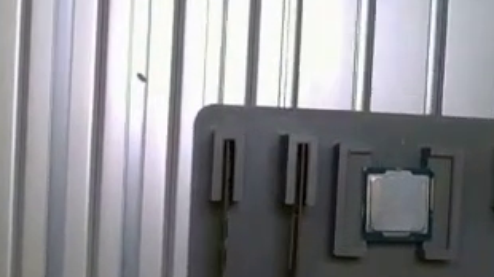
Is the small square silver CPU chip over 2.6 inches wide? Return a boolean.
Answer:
False
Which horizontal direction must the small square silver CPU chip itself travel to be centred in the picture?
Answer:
left
